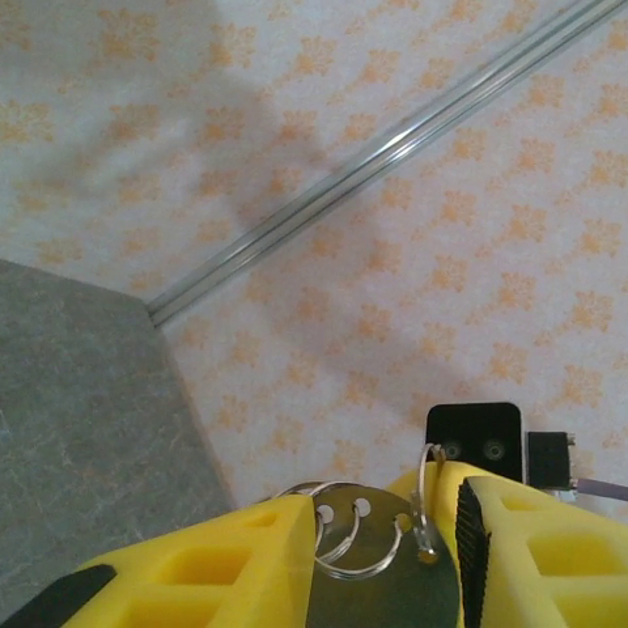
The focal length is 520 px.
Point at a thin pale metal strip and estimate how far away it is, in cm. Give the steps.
Pixel: (542, 45)
Endpoints: (378, 138), (396, 164)
Span in pixels = sqrt((396 - 378)^2 + (164 - 138)^2) = 32 px
Real span: about 4.3 cm
Depth = focal length * real span / span in pixels = 520 * 4.3 / 32 = 69.9 cm
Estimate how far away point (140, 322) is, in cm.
73.3
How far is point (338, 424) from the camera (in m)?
0.703
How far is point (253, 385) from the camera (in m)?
0.751
